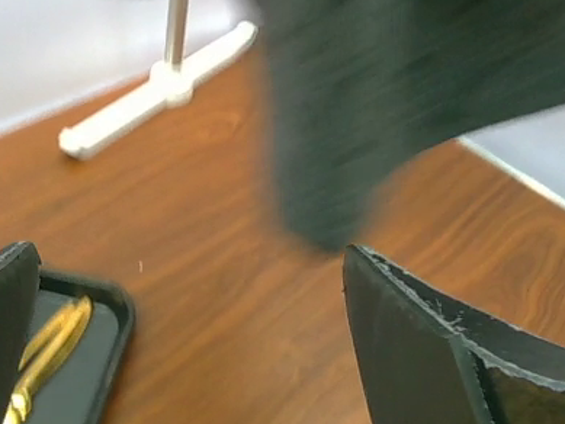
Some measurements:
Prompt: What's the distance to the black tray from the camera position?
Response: About 510 millimeters

